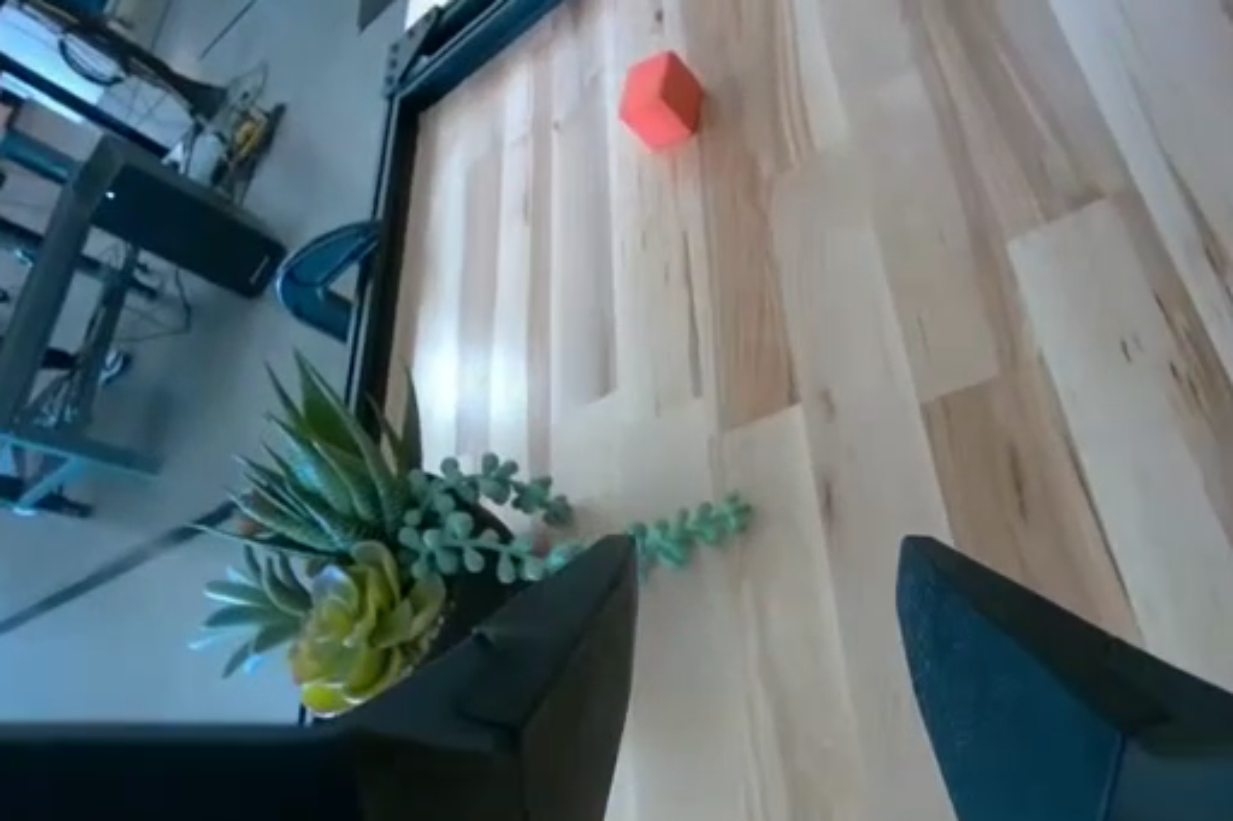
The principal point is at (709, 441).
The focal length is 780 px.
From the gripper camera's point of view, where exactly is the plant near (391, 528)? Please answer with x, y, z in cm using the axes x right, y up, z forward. (-12.4, -3.4, 30.4)
